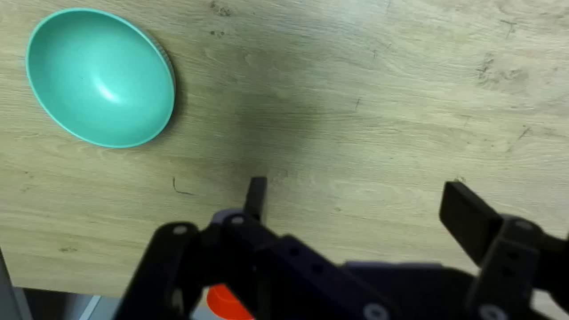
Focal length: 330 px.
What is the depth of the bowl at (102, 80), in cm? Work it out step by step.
Actual size ≈ 15.9 cm
Edges: (61, 126), (138, 29)
Size in pixels = √((138 - 61)² + (126 - 29)²) = 124 px
Depth = focal length · actual size / size in pixels = 330 · 15.9 / 124 = 42.3 cm
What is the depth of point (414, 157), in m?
0.477
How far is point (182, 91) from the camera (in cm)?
42.4
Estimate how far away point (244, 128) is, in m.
0.450
